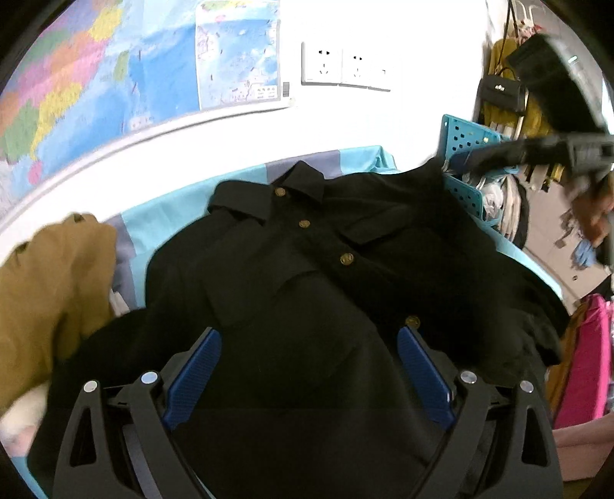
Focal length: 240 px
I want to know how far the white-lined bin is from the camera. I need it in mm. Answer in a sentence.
This photo doesn't show any white-lined bin.
Give the pixel coordinates of the black button-up shirt.
(307, 269)
